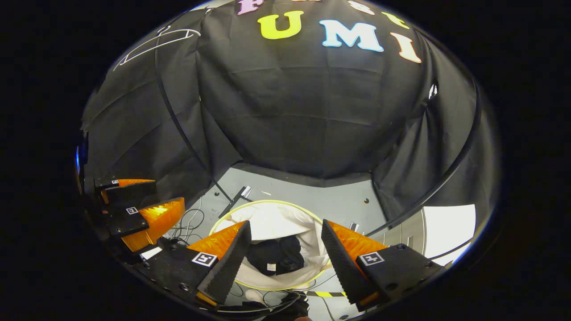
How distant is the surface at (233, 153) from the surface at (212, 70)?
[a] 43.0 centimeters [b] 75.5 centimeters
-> [b] 75.5 centimeters
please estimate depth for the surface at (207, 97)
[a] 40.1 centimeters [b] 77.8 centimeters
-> [b] 77.8 centimeters
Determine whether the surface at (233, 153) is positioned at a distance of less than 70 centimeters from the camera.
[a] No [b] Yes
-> [a] No
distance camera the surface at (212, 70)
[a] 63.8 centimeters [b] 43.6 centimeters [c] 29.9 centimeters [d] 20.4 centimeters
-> [a] 63.8 centimeters
